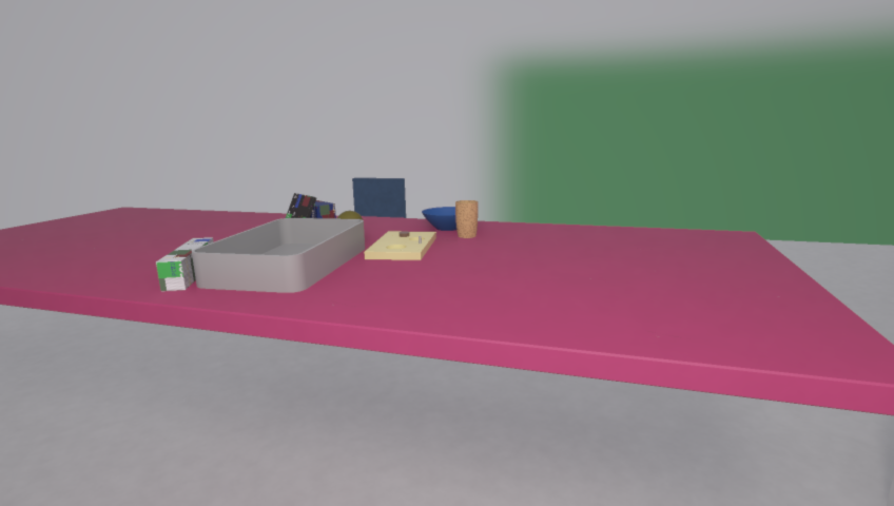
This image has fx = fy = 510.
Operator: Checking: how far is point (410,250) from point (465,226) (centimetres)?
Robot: 17.6
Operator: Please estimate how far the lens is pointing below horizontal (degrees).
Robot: 14
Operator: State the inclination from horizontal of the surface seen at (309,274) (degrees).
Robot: 90
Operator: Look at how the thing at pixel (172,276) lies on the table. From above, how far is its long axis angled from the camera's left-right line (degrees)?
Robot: 82
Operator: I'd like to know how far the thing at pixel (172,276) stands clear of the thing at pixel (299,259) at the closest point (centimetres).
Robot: 0.9
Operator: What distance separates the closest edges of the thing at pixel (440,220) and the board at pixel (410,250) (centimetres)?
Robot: 4.8
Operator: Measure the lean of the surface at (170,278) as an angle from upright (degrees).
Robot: 0
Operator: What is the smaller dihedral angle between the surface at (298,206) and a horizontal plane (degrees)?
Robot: 63
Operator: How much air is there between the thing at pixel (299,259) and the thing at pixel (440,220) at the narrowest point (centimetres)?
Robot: 17.0
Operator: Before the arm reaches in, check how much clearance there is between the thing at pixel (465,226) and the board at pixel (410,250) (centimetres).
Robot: 4.5
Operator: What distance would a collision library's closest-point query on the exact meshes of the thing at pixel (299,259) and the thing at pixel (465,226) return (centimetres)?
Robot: 19.2
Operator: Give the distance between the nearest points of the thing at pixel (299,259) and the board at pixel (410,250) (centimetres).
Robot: 2.0
